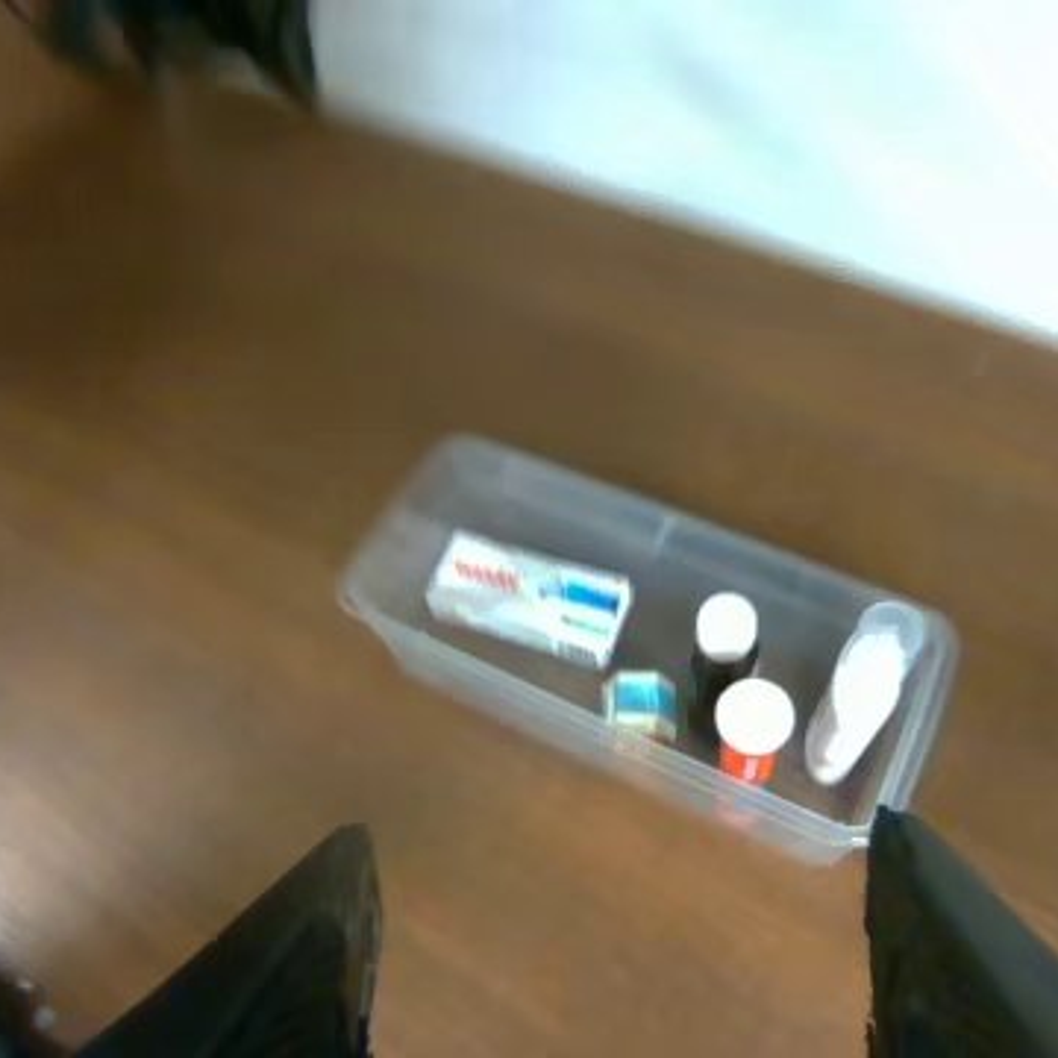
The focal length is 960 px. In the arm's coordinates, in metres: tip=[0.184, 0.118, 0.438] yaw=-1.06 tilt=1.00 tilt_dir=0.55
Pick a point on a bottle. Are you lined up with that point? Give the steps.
Bottle: at (727, 615)
Spot straight below the gripper: below the image
Error right in the image: about 0.049 m
Error up in the image: about 0.203 m
Image right, in the arm's axes = (cos(yaw), sin(yaw)) = (cos(-1.06), sin(-1.06)) = (0.489, -0.872)
Image up, in the arm's axes = (-sin(yaw), cos(yaw)) = (0.872, 0.489)
Move = error right * image right + error up * image up = 0.049 * (0.489, -0.872) + 0.203 * (0.872, 0.489) = (0.201, 0.057) m
Target = tip + move = (0.184, 0.118) + (0.201, 0.057) = (0.385, 0.175) m
Distance to move = sqrt(0.201^2 + 0.057^2) = 0.209 m
Lined up (within 0.02 m)? 0.209 >= 0.02, so no
